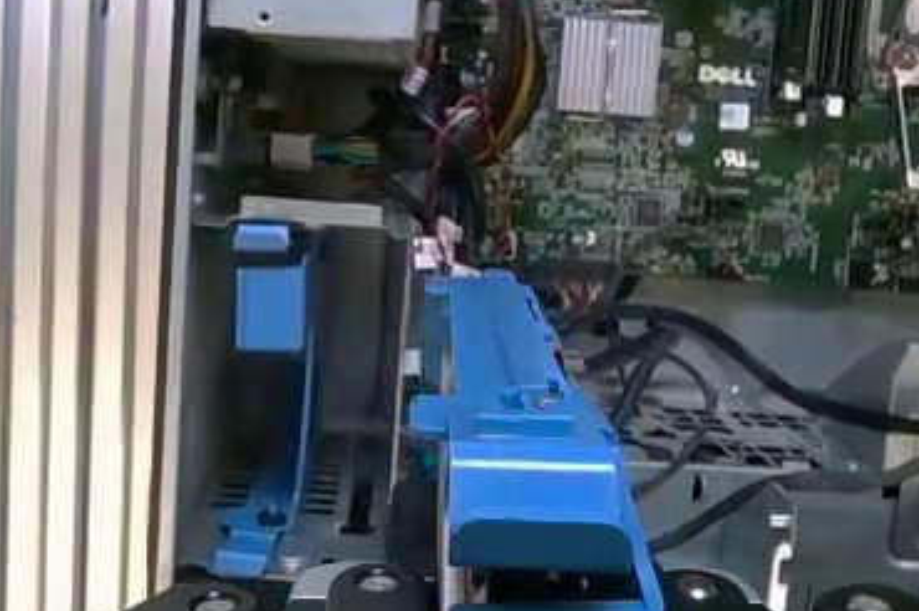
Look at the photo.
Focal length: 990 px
quick check: the blue bracket at [271, 254] or the square silver processor chip at [609, 68] closer to cam? the blue bracket
